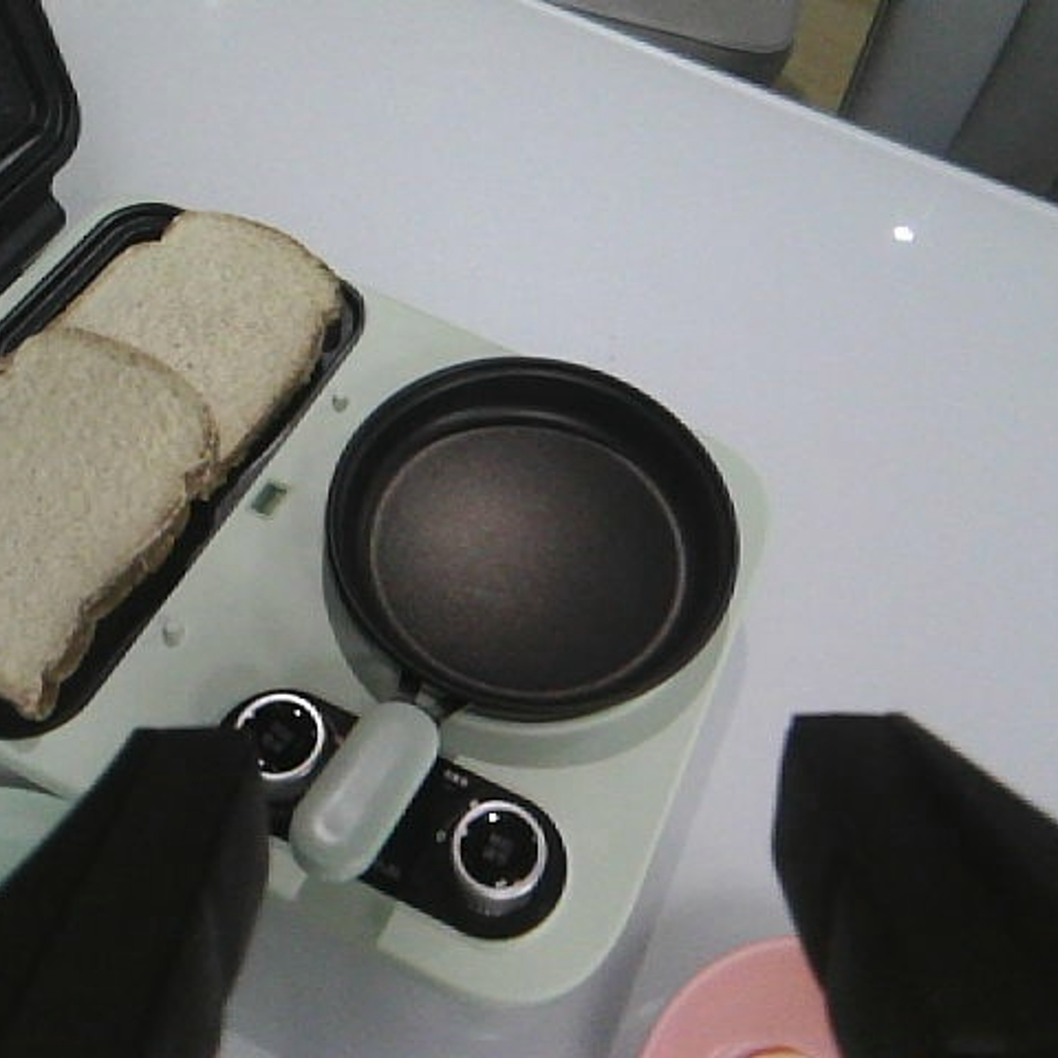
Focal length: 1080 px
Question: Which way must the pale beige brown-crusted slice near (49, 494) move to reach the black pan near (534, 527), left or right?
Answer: right

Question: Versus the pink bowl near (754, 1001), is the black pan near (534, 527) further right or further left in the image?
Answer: left

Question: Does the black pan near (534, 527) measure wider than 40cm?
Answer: nope

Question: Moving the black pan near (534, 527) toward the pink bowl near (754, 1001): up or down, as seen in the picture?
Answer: down

